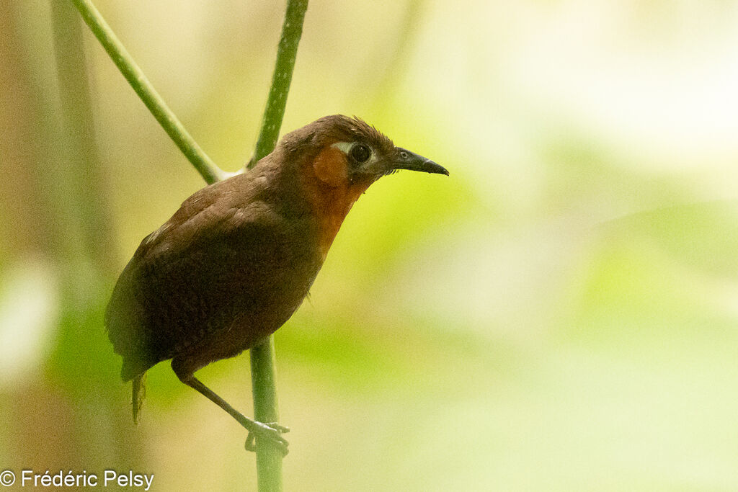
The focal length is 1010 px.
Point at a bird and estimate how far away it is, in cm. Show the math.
Location: (246, 256)
Edges: (122, 377), (372, 126)
Size in the image = sqrt((372 - 122)^2 + (377 - 126)^2) = 354 px
Actual size ≈ 9.9 cm
Distance = focal length * actual size / size in the image = 1010 * 9.9 / 354 = 28.2 cm
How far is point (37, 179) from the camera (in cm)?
29.6
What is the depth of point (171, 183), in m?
0.311
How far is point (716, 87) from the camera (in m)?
0.337
